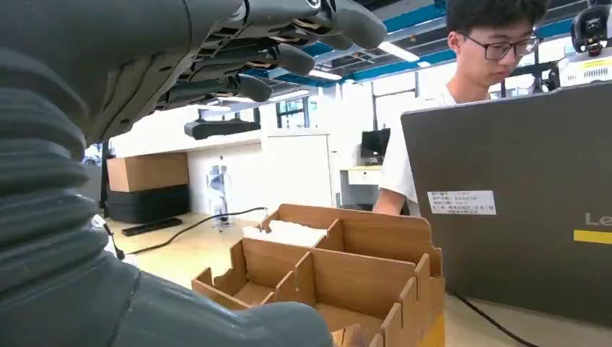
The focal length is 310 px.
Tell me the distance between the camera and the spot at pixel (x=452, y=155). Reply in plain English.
Around 0.314 meters.
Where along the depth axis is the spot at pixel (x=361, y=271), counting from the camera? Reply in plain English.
The depth is 0.256 meters.
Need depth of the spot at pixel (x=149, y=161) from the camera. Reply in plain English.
Looks like 1.204 meters.
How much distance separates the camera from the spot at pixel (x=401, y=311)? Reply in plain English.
Roughly 0.203 meters.
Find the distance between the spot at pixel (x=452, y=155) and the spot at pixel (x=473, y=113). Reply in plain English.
Best guess: 0.047 meters.
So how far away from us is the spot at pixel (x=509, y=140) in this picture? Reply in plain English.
That's 0.283 meters.
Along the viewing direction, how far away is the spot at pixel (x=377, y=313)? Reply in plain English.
About 0.254 meters from the camera.
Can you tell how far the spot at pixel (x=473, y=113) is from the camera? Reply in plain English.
Roughly 0.287 meters from the viewpoint.
